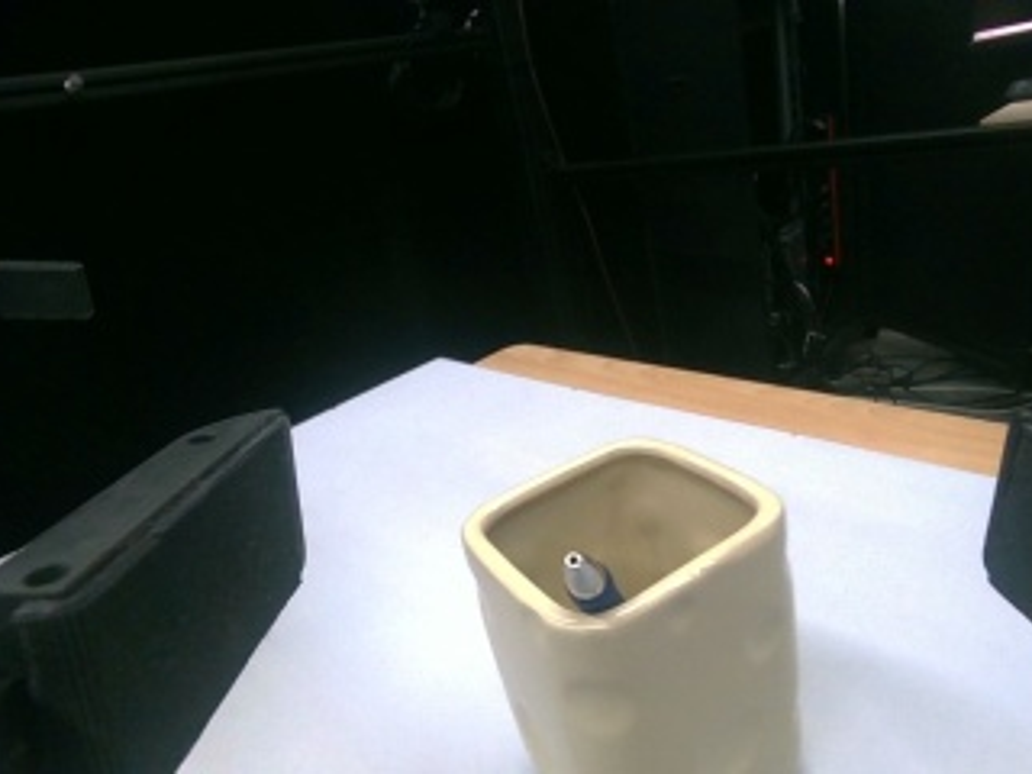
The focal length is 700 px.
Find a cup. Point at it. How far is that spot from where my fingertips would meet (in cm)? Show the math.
Where the fingertips would meet: at (619, 427), depth ≈ 11.2 cm
Cup: at (653, 685), depth ≈ 17.9 cm
Forward = object depth - fingertip depth = 17.9 - 11.2 = 6.7 cm
Right of the fingertips ≈ 1.4 cm
Down from the fingertips ≈ 7.0 cm
Straight-line distance = sqrt(forward^2 + right^2 + down^2) = sqrt(6.7^2 + 1.4^2 + 7.0^2) = 9.8 cm
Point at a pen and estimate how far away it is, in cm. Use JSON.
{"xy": [591, 585], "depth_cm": 16.7}
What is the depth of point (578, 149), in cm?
163.1
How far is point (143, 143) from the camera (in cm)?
106.9
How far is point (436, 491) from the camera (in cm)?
47.4
